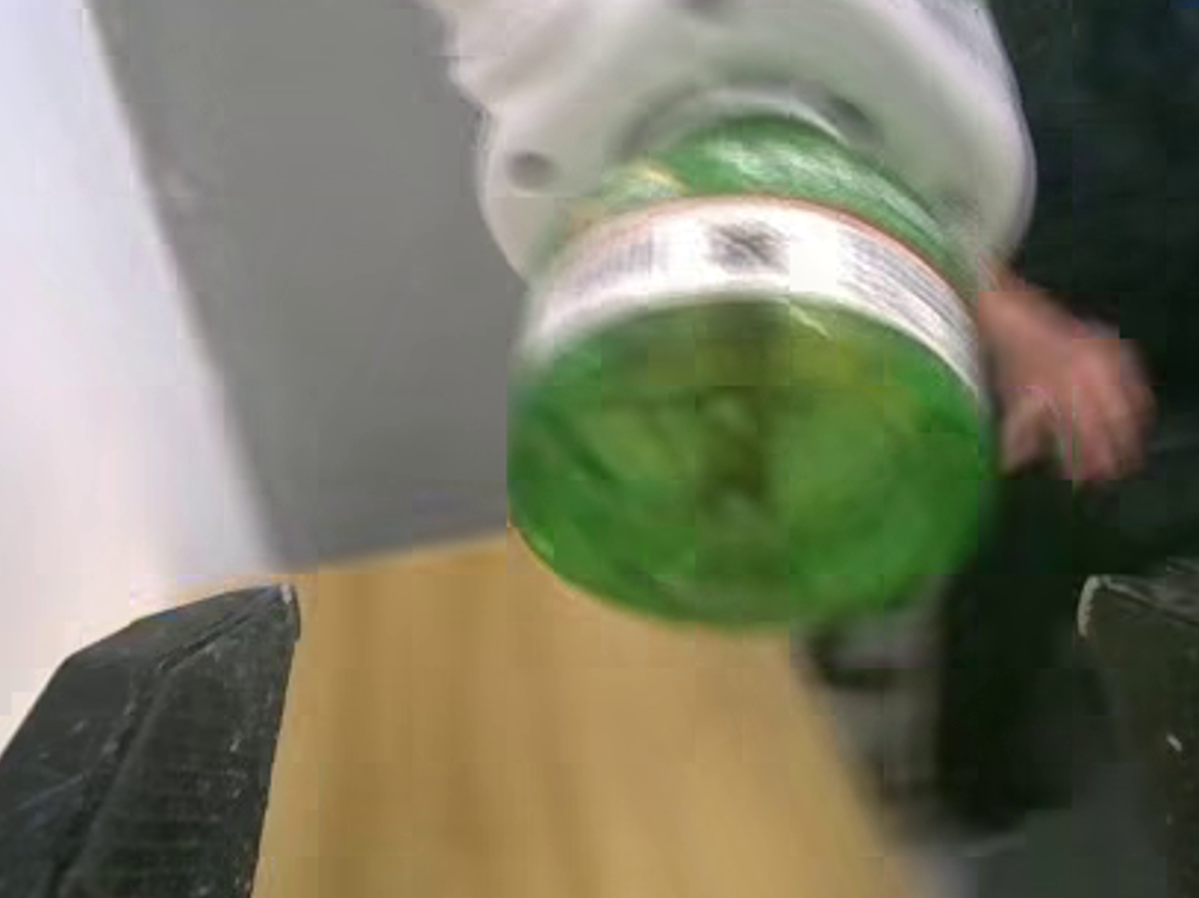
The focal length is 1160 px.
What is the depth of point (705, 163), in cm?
10.7
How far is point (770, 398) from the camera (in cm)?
10.2
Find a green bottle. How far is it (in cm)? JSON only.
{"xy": [749, 401], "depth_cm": 10.2}
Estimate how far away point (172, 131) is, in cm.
69.5
